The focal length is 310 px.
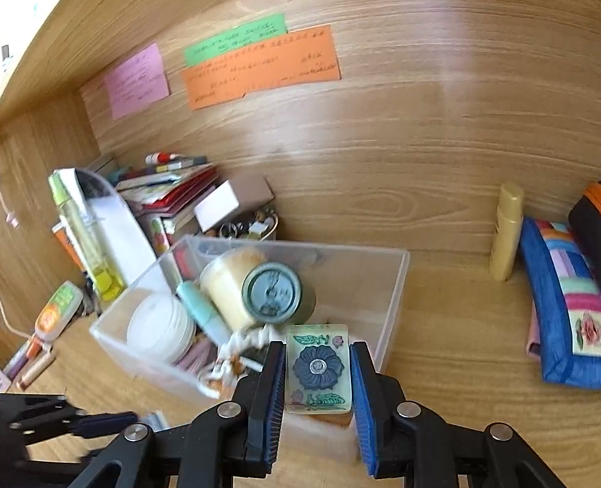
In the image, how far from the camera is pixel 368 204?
355 mm

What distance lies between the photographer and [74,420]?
0.156m

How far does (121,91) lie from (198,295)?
37.8 centimetres

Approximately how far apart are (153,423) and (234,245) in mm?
194

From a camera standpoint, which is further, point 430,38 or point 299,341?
point 430,38

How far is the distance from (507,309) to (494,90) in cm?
21.7

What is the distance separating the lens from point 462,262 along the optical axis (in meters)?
0.320

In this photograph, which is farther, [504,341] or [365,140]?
[365,140]

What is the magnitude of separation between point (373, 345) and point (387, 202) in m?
0.169

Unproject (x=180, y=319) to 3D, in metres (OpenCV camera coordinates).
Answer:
(-0.100, 0.061, 0.236)

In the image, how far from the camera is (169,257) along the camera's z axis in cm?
32.4

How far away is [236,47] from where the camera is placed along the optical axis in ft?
0.986

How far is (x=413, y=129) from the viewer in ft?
0.943

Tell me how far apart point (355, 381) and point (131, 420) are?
0.661 ft

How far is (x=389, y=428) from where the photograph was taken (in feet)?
0.222

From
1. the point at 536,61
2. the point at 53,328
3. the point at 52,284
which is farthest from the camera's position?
the point at 52,284

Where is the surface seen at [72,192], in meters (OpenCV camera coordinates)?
(-0.308, -0.078, 0.327)

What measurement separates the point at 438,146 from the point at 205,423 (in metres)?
0.313

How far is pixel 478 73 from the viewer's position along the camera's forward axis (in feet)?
0.740

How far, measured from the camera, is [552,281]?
0.183 m

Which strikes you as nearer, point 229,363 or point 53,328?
point 229,363

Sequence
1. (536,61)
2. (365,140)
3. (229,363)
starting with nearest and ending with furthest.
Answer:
(229,363), (536,61), (365,140)

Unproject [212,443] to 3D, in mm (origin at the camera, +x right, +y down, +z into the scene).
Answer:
(-22, 47, 61)
